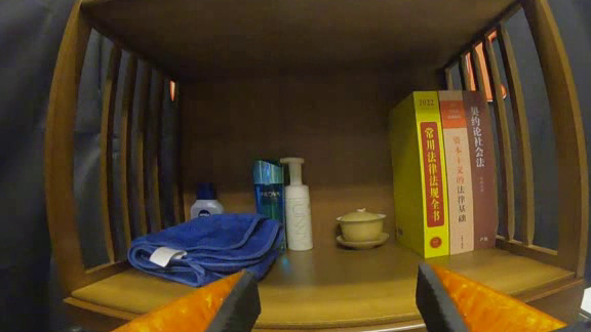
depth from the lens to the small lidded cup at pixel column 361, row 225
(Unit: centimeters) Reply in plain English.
The distance between the lens and the small lidded cup at pixel column 361, row 225 is 57.7 cm.
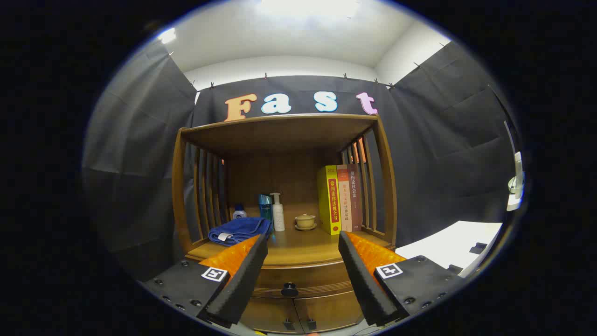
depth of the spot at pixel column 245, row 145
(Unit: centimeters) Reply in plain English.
The distance between the lens and the spot at pixel column 245, row 145 is 55.3 cm.
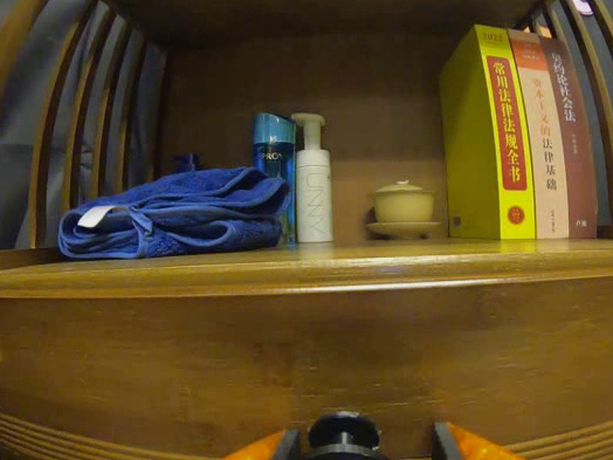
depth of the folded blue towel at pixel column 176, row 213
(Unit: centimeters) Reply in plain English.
The distance between the lens and the folded blue towel at pixel column 176, row 213 is 28.5 cm.
